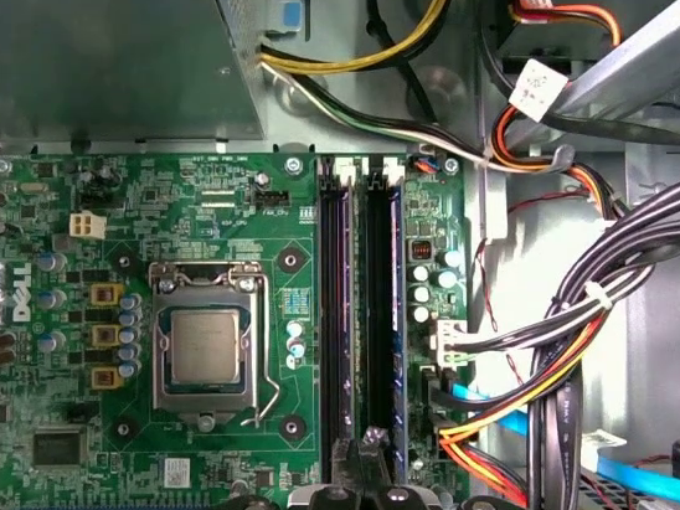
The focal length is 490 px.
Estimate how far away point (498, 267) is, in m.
0.240
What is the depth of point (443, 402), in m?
0.194
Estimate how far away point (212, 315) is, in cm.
21.6
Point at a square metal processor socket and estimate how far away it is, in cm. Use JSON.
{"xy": [206, 335], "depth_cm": 21.5}
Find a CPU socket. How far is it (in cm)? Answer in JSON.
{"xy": [209, 304], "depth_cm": 21.7}
